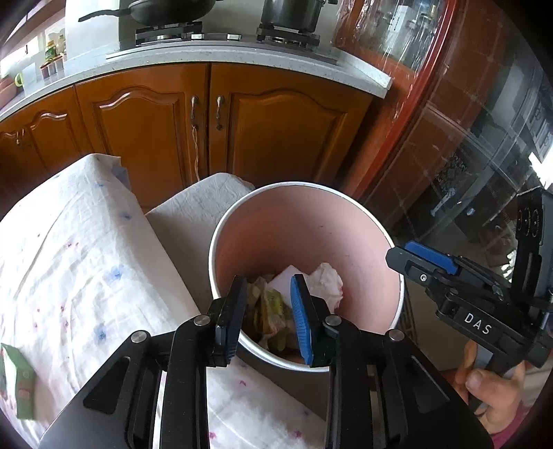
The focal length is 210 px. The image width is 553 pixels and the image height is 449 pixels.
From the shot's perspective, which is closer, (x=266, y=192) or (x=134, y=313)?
(x=134, y=313)

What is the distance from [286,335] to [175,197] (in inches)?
16.21

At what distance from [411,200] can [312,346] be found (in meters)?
0.505

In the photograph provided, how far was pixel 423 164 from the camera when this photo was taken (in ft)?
1.255

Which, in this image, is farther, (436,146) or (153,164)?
(153,164)

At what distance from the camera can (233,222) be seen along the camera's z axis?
210mm

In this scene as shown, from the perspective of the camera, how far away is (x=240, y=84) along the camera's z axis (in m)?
0.451

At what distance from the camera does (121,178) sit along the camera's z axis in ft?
1.122

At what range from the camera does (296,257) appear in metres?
0.338

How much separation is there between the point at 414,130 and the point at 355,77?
20.2 cm

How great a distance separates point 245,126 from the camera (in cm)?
56.0

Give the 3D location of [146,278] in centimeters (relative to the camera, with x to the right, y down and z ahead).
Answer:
(-10.9, 4.7, 16.8)

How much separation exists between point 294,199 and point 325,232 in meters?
0.075

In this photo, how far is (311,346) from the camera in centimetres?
7.0

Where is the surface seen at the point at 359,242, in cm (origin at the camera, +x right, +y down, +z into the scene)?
(12.0, 2.0, 25.7)

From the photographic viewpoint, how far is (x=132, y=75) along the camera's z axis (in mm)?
371

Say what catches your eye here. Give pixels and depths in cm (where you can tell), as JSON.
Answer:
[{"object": "green packet", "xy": [17, 383]}, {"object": "crumpled green wrapper", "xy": [273, 304], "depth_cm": 27.8}, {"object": "glass-fronted cabinet", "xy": [449, 121]}, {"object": "pink bin", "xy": [294, 225], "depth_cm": 29.0}]

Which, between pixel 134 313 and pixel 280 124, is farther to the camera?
pixel 280 124
